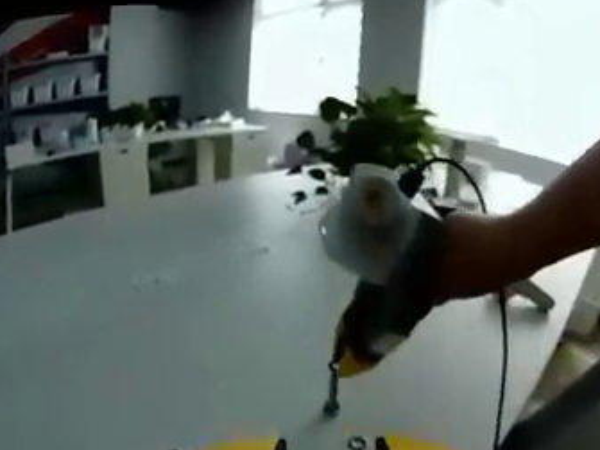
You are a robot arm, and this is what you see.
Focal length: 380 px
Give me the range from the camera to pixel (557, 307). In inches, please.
23.1
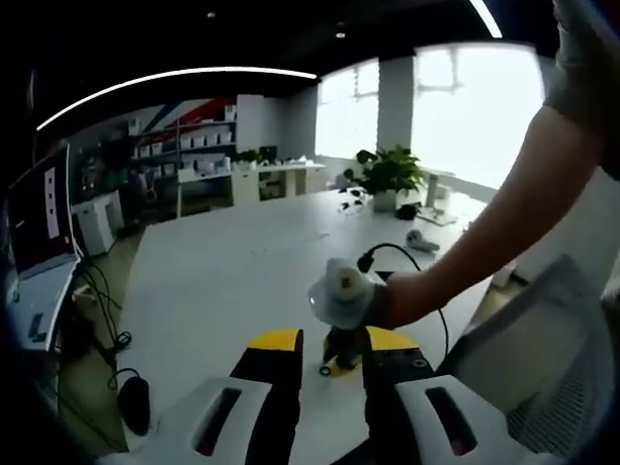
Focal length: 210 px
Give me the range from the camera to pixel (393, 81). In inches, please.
99.8
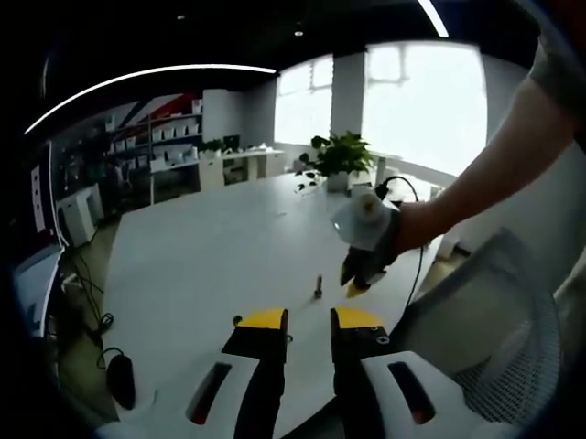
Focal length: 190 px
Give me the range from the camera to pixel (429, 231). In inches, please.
8.8
